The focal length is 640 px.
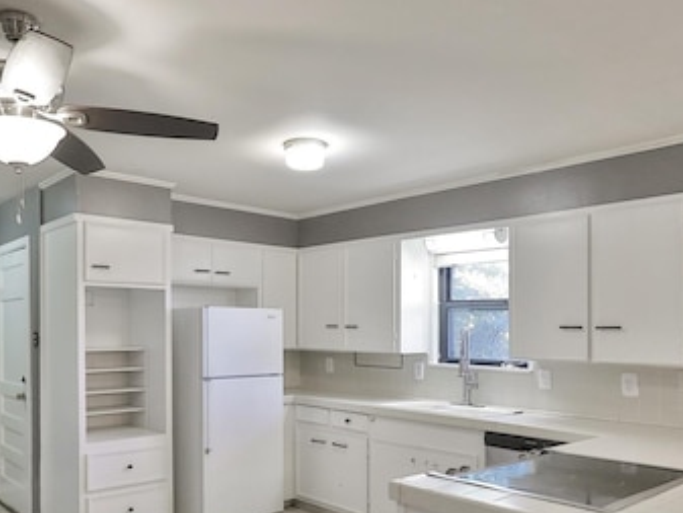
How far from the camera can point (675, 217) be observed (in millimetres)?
3357

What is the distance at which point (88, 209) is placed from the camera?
12.9 feet

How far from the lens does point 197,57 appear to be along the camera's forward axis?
7.80 ft

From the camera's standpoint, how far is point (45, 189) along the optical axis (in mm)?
4257

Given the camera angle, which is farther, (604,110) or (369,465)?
(369,465)

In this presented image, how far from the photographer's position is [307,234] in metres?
5.47

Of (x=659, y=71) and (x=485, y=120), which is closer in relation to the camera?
(x=659, y=71)

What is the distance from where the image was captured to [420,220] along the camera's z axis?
4.67m

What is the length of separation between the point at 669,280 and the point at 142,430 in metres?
3.40

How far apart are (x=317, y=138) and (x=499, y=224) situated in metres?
1.45

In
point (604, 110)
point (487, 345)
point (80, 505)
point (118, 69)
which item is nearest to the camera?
point (118, 69)

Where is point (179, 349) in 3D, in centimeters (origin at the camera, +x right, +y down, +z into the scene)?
(-115, 67, 439)

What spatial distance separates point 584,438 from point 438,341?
5.59ft

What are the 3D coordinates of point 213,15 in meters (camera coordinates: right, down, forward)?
(-0.41, -0.76, 2.07)

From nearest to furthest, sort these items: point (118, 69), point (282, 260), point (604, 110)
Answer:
point (118, 69) < point (604, 110) < point (282, 260)

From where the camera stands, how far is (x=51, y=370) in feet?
13.4

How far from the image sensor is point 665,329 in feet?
10.9

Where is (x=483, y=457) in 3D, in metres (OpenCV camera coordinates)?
(0.80, 1.15, 3.62)

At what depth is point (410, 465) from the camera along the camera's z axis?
403cm

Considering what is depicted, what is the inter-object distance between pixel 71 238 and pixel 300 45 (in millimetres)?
2337

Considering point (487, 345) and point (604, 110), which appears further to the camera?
point (487, 345)

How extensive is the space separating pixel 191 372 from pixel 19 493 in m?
1.71

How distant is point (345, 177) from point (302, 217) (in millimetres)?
1290
